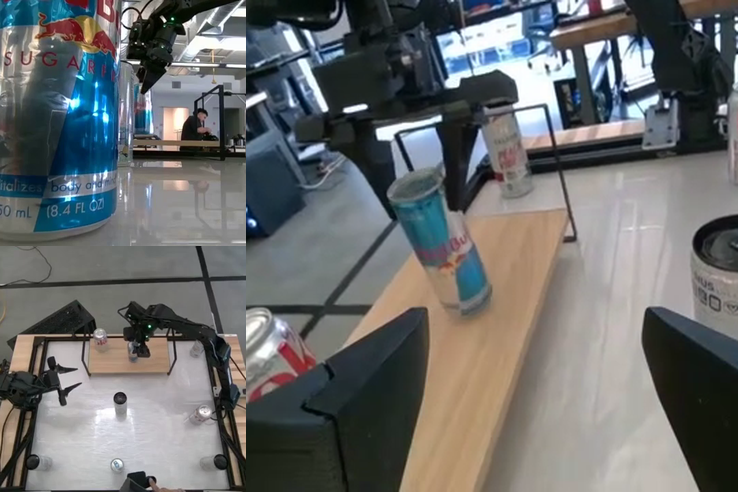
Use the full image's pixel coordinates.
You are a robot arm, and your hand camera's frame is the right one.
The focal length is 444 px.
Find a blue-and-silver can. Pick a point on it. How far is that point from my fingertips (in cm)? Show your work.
Where the fingertips would meet: pixel (535, 327), depth ≈ 11.0 cm
Blue-and-silver can: pixel (443, 239), depth ≈ 39.0 cm
Ahead = object depth − fingertip depth = 39.0 − 11.0 = 28.0 cm
Right of the fingertips ≈ -5.5 cm
Down from the fingertips ≈ -2.8 cm
Straight-line distance = √(ahead² + right² + down²) = √(28.0² + (-5.5)² + (-2.8)²) = 28.7 cm
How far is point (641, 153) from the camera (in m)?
0.696
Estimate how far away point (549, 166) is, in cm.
76.0
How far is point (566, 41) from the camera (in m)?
1.814
